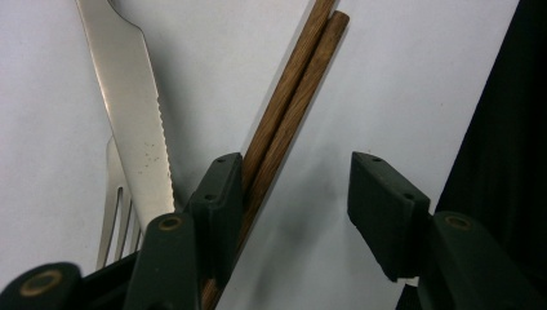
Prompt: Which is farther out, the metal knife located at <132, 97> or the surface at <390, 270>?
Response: The metal knife located at <132, 97>.

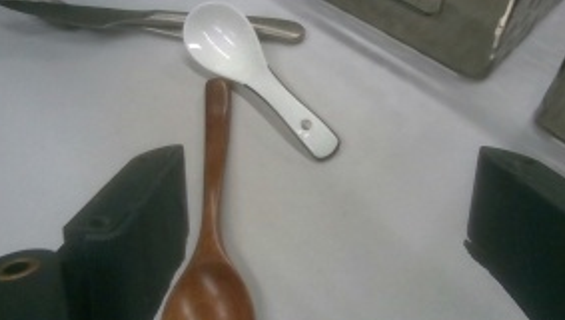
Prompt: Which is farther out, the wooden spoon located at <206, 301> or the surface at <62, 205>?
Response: The surface at <62, 205>.

